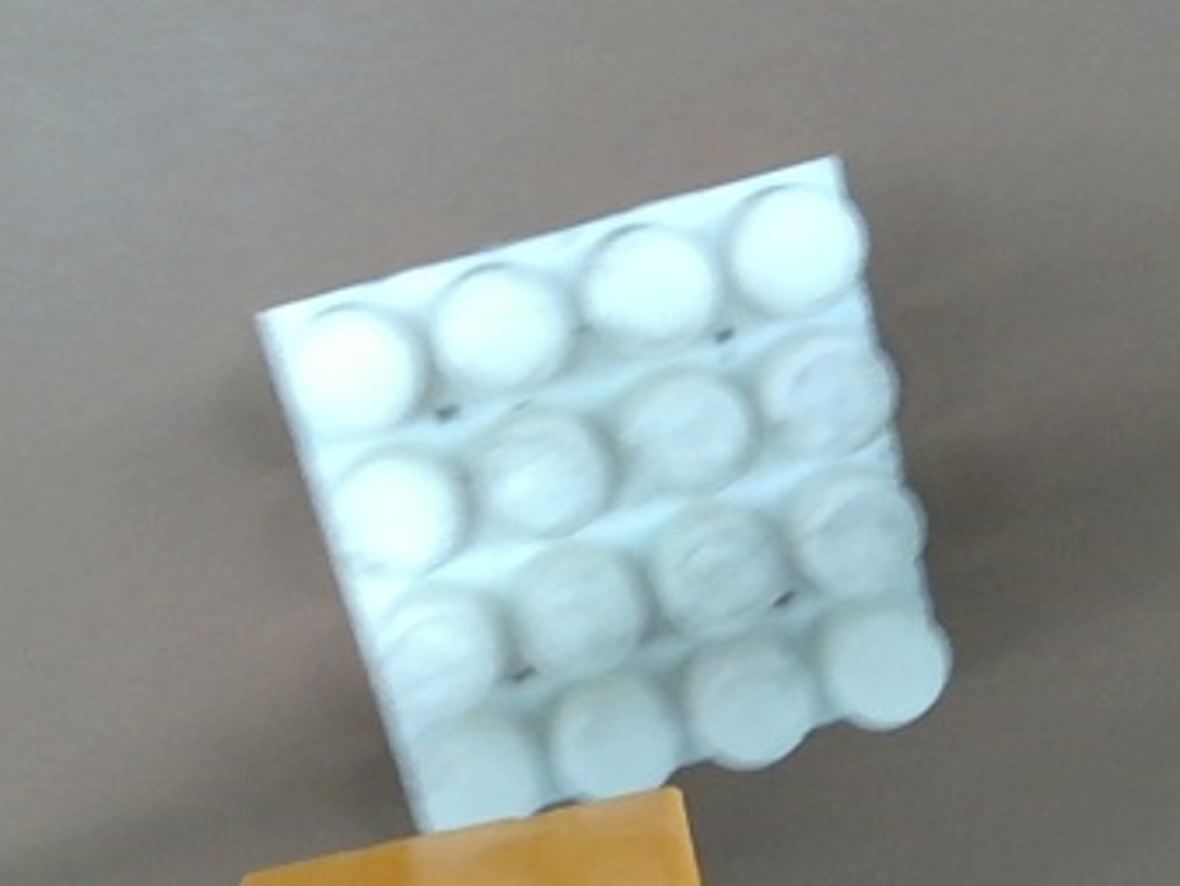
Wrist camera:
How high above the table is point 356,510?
Its height is 2 cm.

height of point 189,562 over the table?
It's 0 cm up.

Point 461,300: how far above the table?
Its height is 2 cm.

